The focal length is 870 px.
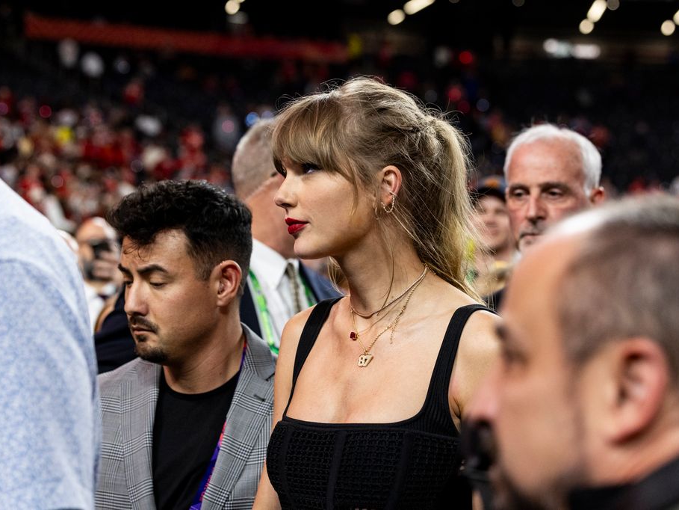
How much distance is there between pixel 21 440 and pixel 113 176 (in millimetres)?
10379

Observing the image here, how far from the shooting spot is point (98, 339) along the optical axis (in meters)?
2.69

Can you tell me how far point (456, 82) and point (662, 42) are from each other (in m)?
8.69

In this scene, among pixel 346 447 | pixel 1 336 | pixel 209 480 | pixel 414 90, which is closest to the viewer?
pixel 1 336

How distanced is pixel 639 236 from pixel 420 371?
949 mm

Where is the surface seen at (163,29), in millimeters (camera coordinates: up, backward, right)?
(5106, -19831, -3979)

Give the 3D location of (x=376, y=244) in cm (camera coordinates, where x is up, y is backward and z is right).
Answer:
(2, -189, 8)

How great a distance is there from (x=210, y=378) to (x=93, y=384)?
95 centimetres

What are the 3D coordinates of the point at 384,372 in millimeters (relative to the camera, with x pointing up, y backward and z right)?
(-239, -1767, 91)

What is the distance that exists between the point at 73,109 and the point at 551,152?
1188 cm

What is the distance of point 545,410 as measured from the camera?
2.73 feet

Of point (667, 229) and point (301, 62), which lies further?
point (301, 62)

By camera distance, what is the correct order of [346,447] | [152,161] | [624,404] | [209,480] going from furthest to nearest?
[152,161], [209,480], [346,447], [624,404]

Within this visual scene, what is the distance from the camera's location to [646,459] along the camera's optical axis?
77 cm

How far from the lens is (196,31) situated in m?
20.8

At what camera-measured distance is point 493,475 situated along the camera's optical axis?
91 cm

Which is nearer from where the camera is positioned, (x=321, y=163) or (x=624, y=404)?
(x=624, y=404)

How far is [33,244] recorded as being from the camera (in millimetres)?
1176

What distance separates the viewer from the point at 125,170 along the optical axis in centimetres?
1199

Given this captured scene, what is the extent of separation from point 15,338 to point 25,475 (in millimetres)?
173

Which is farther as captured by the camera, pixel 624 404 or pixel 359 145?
pixel 359 145

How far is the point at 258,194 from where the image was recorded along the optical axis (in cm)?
305

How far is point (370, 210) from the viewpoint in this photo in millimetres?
1861
